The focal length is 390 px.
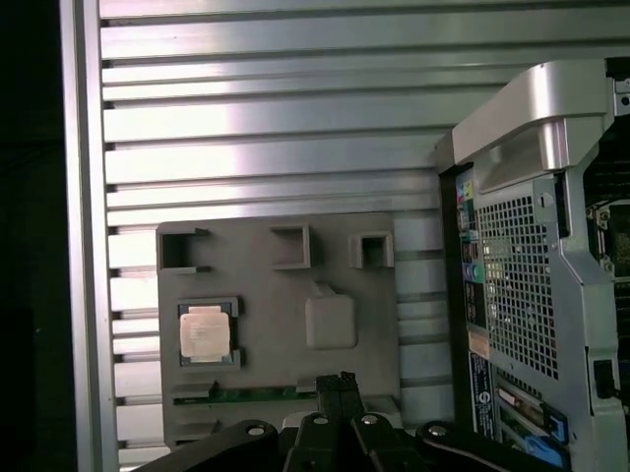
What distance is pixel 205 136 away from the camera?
37.0 cm

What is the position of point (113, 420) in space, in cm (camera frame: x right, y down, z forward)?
(-18.5, 16.8, 35.9)

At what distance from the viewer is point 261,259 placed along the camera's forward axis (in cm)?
36.0

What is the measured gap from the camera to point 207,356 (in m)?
0.344

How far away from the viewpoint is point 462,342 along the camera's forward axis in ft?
1.152

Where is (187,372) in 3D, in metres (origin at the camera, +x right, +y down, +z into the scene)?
(-0.114, 0.121, 0.354)

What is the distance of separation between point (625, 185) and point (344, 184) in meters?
0.257

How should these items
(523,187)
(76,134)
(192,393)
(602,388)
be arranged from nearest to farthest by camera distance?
(602,388) → (523,187) → (192,393) → (76,134)

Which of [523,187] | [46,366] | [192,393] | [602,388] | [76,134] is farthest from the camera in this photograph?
[46,366]

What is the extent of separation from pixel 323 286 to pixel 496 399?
0.608 feet

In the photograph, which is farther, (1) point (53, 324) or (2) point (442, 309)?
(1) point (53, 324)

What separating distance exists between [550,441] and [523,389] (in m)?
0.061

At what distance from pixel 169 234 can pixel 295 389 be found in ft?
0.575

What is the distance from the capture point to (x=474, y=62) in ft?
1.238

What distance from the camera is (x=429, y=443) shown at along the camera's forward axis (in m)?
0.103

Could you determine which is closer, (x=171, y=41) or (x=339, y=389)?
(x=339, y=389)

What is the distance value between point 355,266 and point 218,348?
0.140 m

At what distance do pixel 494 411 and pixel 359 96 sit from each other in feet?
1.036

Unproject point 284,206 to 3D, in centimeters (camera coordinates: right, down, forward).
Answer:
(-2.6, -3.1, 36.9)

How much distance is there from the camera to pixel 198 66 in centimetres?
37.2

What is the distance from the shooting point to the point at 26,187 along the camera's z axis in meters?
1.194

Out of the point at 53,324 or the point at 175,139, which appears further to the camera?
the point at 53,324

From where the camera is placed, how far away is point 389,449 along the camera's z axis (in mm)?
95
